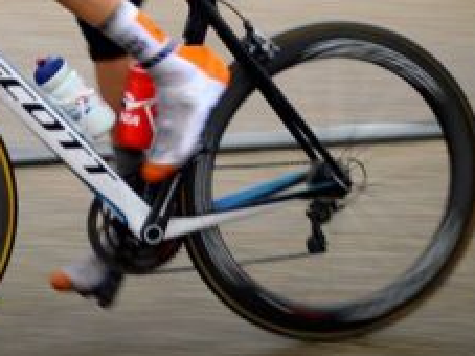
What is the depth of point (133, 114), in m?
4.250
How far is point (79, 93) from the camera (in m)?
4.195
